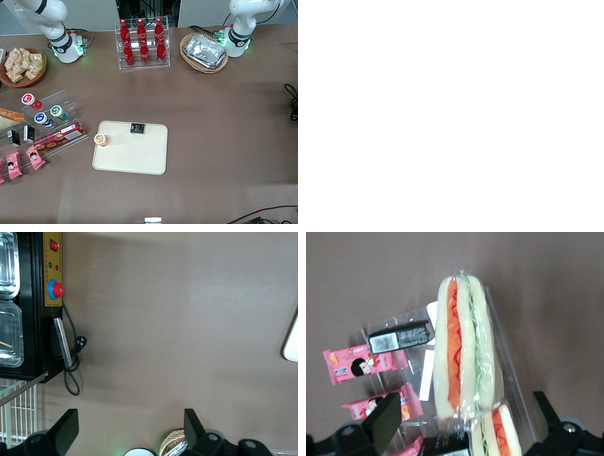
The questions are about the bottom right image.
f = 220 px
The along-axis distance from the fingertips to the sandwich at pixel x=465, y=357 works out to 7 cm.
